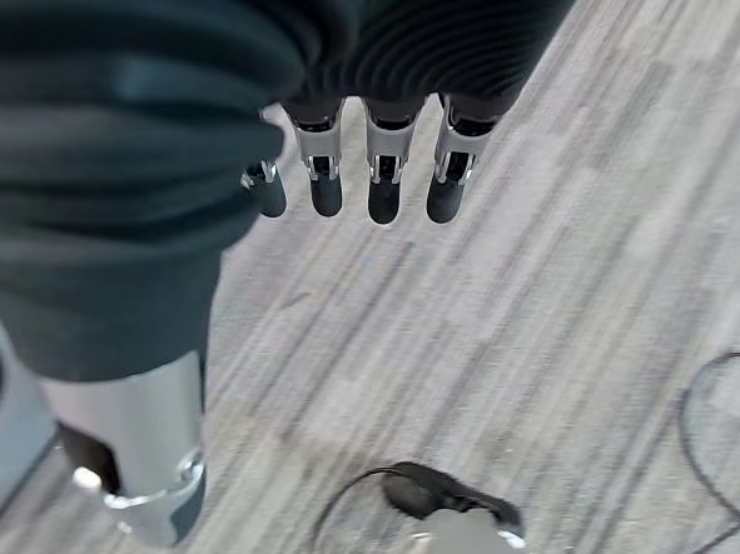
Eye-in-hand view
**Between point column 512, row 435 and point column 406, row 123, which is at greater depth?**
point column 512, row 435

**Please give distance of point column 570, row 38 from point column 406, row 123. In cm, please. Round it. Spell it out.**
seventy-six centimetres

**Camera distance of point column 630, row 340 in cm? Round it. Spell it out.**
fifty-six centimetres

**Which is further off, point column 666, row 170 or point column 567, row 35?**
point column 567, row 35

**Along the viewing direction, how far away is point column 570, row 38 in cm? Round it. Spell it out.**
seventy-two centimetres

**Compute the depth of point column 247, row 244 in camera coordinates. In cm, please. Round it. Spell it out.**
sixty-eight centimetres

**Point column 567, row 35 is how far from point column 247, row 244 in cm? Round it. Spell it out.**
sixty-six centimetres

